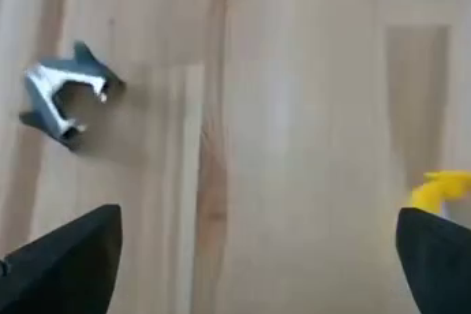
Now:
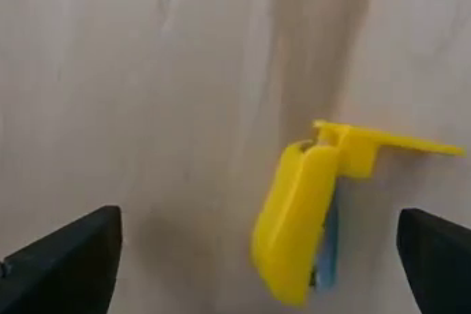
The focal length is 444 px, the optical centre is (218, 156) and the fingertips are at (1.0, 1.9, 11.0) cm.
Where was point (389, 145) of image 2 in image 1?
out of view
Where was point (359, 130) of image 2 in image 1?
[450, 172]
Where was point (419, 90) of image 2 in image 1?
out of view
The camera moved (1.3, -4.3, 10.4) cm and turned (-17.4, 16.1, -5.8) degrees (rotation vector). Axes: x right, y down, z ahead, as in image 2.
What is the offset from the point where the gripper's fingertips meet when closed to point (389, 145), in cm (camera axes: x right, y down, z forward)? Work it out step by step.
Match in image 1: out of view, so can't triangulate
Depth ≈ 11.8 cm
Right of the camera = (x − centre x) × depth / focal length = (389 − 218) × 11.8 / 444 = 4.5 cm
Down from the camera = (y − centre y) × depth / focal length = (145 − 156) × 11.8 / 444 = -0.3 cm
Offset = (right, down, depth) − fingertips = (4.5, -0.3, 11.8) − (1.0, 1.9, 11.0) = (3.5, -2.2, 0.8) cm
Between the fingers? no
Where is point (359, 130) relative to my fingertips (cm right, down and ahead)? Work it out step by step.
Match in image 1: (450, 172)
Lens distortion: small
Corrected for the turn = (450, 172) rotated by (17.4, -16.1, 5.8) degrees = (316, 55)
Disparity in y = 55 − 130 = -75 px
Pixels from centre = 55 − 156 = -101 px
Depth = (focal length × move down − pixels from centre × move ahead) / disparity = (444 × (-4.3) − (-101) × 10.4) / (-75) = (-1909.2 − (-1050.4)) / (-75) = -858.8 / (-75) = 11.5 cm
Right of the camera = (x − centre x) × depth / focal length = (359 − 218) × 11.5 / 444 = 3.7 cm
Down from the camera = (y − centre y) × depth / focal length = (130 − 156) × 11.5 / 444 = -0.7 cm
Offset = (right, down, depth) − fingertips = (3.7, -0.7, 11.5) − (1.0, 1.9, 11.0) = (2.7, -2.6, 0.5) cm
Between the fingers? no
